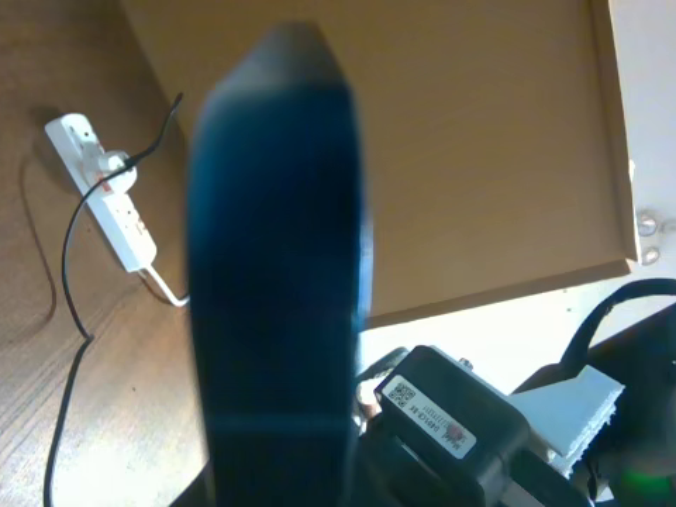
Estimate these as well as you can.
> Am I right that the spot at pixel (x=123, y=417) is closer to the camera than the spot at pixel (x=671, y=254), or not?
Yes.
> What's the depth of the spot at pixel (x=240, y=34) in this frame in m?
I'd estimate 0.846 meters.
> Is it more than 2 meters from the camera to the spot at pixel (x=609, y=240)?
No.
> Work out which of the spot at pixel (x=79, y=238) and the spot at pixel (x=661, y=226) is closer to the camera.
Pretty sure it's the spot at pixel (x=79, y=238).
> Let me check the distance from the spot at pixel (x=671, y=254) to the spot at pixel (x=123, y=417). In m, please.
About 3.404 meters, straight-line.
